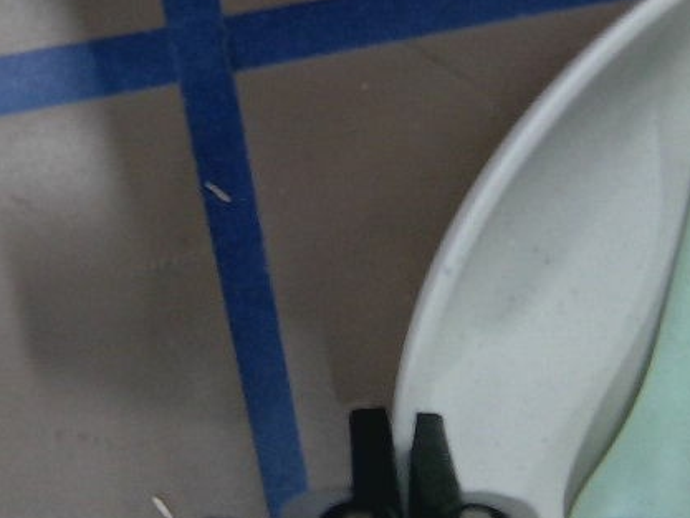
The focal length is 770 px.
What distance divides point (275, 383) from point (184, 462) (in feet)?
0.089

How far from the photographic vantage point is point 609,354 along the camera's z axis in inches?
6.91

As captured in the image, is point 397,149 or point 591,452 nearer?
point 397,149

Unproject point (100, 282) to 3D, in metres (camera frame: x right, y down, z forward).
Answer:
(-0.050, 0.005, 0.155)

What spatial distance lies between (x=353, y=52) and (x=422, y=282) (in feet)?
0.178

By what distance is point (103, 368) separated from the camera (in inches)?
6.39

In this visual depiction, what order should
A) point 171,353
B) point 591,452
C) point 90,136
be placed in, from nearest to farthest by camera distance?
point 90,136 → point 171,353 → point 591,452

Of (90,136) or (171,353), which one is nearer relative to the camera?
(90,136)

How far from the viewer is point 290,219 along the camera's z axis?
0.525 ft

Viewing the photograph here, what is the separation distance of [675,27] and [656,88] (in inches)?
0.49

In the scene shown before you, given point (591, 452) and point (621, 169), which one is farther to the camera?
point (591, 452)

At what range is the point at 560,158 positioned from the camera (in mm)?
158

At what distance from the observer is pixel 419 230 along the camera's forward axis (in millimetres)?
168

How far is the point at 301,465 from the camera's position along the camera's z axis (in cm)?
18.4

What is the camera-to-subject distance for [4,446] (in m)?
0.164

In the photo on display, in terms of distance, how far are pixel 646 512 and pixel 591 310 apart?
6.2 centimetres

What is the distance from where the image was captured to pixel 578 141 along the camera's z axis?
0.157m

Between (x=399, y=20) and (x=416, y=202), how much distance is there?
3.9 centimetres

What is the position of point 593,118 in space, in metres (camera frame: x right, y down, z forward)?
(0.050, -0.029, 0.156)

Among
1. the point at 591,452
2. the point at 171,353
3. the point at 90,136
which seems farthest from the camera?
the point at 591,452

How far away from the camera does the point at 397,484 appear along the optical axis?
13.3 cm

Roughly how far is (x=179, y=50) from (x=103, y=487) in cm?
9.7

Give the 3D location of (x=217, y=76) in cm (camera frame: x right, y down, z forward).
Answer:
(-2.5, -3.5, 14.6)
